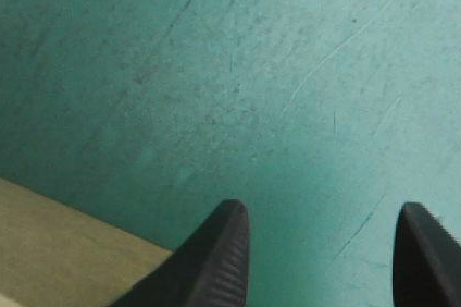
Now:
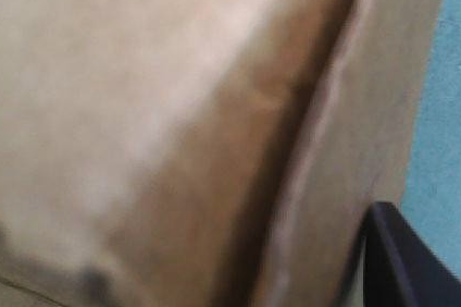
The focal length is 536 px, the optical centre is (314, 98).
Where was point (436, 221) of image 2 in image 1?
hidden
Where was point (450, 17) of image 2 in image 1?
[252, 107]
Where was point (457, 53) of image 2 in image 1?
[252, 144]
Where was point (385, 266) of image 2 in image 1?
on the gripper
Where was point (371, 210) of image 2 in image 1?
on the gripper
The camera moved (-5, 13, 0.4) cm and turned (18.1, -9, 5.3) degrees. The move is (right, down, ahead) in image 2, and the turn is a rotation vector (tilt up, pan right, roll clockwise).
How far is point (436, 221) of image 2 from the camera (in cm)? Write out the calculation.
In image 1: hidden, so can't triangulate
Depth by eye ~ 22.3 cm
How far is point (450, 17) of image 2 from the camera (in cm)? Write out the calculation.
In image 1: (252, 107)
Lens distortion: small
Without the rotation = (252, 107) rotated by (-18.1, 9, -5.3) degrees = (345, 285)
Shift in y = 285 - 17 = 268 px
Pixels from centre = 285 - 98 = 187 px
Depth = (focal length * move down - pixels from centre * move ahead) / shift = (536 * 13 - 187 * 0.4) / 268 = (6968 - 74.8) / 268 = 6893.2 / 268 = 25.7 cm
